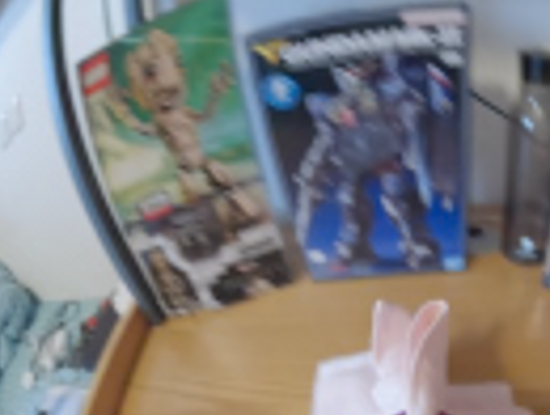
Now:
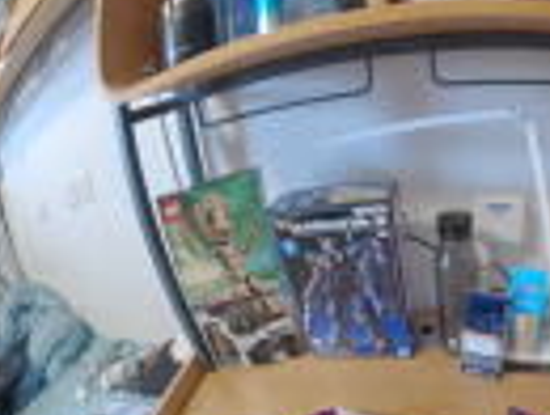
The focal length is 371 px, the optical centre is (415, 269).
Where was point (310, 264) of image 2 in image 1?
[316, 118]
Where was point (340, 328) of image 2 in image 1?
[359, 229]
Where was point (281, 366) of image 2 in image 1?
[262, 303]
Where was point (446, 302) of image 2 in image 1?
[520, 182]
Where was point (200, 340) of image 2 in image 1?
[140, 278]
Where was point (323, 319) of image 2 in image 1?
[331, 217]
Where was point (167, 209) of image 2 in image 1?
[88, 74]
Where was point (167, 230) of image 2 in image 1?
[86, 107]
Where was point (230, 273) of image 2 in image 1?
[178, 157]
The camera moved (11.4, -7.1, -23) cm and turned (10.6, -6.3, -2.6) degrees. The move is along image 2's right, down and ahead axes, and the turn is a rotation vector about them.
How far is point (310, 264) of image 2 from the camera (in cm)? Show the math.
Match in image 1: (316, 118)
Lens distortion: too large to triangulate
Depth: about 56.8 cm
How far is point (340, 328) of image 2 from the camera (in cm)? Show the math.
Match in image 1: (359, 229)
Lens distortion: small
With the camera's turn undone = (359, 229) rotated by (-10.6, 6.3, 2.6) degrees = (401, 296)
Disparity in x = 401 - 340 = 61 px
Pixels from centre = 401 - 415 = -14 px
Depth = (focal length * move right - pixels from centre * move ahead) / disparity = (371 * 11.4 - (-14) * (-23)) / 61 = (4229.4 - 322) / 61 = 3907.4 / 61 = 64.1 cm
